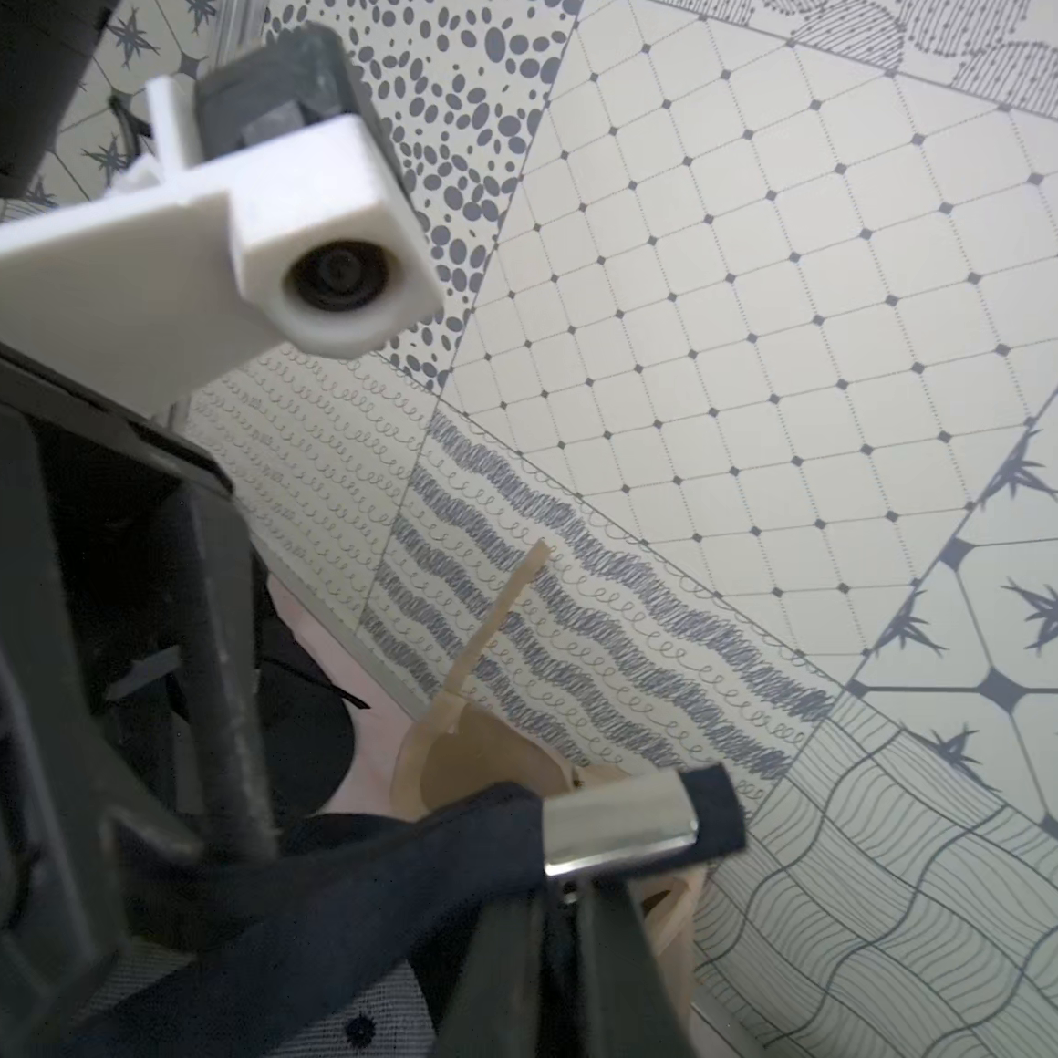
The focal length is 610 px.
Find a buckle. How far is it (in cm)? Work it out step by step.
Pixel: (617, 827)
Endpoints: (543, 844), (694, 807)
Size in pixels = sqrt((694 - 543)^2 + (844 - 807)^2) = 155 px
Actual size ≈ 1.9 cm
Distance from the camera = focal length * actual size / size in pixels = 610 * 1.9 / 155 = 7.5 cm
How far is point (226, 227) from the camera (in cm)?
10.5
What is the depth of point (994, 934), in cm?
40.2
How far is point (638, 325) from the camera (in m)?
0.48
